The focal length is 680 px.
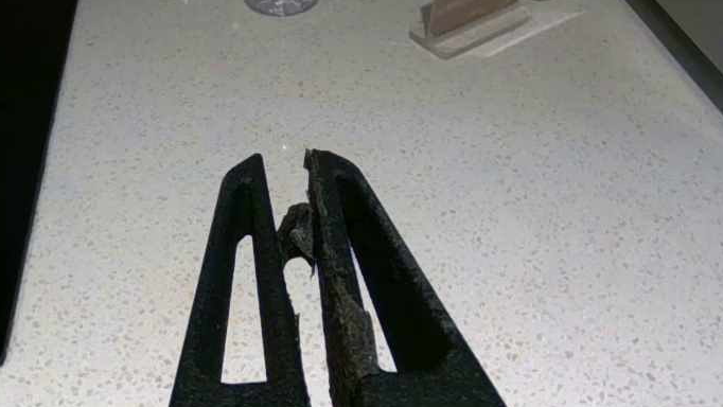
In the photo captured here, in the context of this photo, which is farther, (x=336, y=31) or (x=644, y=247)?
(x=336, y=31)

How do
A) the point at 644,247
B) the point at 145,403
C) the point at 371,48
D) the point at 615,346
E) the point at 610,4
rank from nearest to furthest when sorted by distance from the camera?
1. the point at 145,403
2. the point at 615,346
3. the point at 644,247
4. the point at 371,48
5. the point at 610,4

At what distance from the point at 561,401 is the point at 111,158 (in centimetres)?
29.7

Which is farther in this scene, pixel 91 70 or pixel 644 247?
pixel 91 70

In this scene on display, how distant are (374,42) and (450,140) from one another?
120 millimetres

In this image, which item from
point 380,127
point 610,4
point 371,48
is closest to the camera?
point 380,127

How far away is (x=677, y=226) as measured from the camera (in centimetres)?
42.9

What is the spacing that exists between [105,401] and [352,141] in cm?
22.9

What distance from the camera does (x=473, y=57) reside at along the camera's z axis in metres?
0.53

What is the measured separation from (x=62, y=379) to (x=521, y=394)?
22.4cm

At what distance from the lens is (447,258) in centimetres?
39.4

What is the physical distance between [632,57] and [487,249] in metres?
0.23

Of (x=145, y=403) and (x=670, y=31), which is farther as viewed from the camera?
(x=670, y=31)

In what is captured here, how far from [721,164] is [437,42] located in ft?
0.67

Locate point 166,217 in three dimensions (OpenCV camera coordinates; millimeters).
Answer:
(-118, 9, 396)

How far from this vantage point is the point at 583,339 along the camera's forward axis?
36.7cm

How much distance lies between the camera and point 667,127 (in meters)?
0.49

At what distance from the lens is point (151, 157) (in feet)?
1.41

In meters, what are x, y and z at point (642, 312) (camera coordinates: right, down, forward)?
(0.145, 0.057, 0.384)

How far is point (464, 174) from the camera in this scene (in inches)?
17.36

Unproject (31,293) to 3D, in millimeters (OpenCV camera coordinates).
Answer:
(-182, 50, 350)

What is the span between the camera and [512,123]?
479 mm

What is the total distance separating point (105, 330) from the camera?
340 mm
